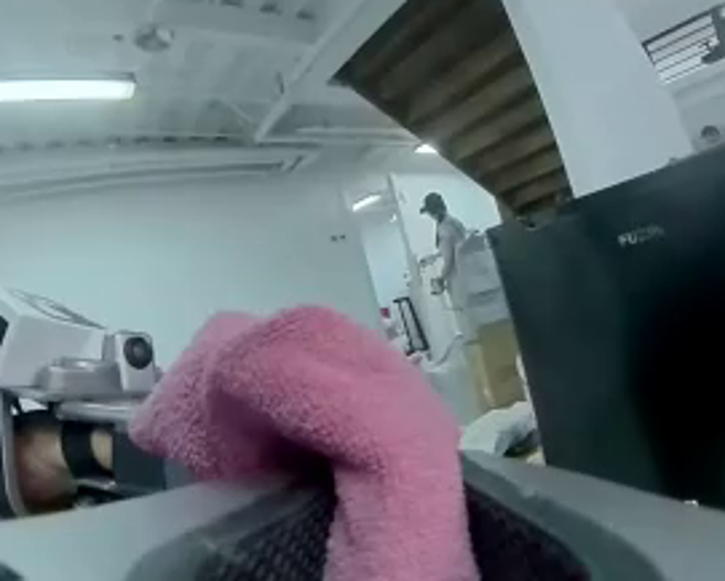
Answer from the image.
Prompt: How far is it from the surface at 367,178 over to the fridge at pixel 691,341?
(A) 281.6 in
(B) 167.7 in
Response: B

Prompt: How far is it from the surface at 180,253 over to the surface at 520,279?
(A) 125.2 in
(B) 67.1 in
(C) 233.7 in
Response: A

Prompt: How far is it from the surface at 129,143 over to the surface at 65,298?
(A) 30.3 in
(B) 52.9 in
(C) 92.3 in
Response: B

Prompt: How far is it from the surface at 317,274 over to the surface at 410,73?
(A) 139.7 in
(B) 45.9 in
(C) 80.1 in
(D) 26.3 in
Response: C

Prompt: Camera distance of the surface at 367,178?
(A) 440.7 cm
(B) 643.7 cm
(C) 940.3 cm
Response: A

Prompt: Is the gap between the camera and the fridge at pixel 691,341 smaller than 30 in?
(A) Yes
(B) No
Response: A

